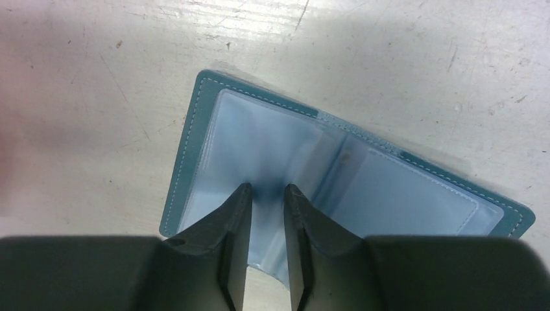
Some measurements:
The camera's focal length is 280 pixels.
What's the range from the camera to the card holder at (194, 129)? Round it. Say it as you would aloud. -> fifteen centimetres
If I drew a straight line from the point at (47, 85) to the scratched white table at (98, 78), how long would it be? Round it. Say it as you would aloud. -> three centimetres
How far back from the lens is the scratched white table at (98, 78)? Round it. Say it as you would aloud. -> fourteen centimetres
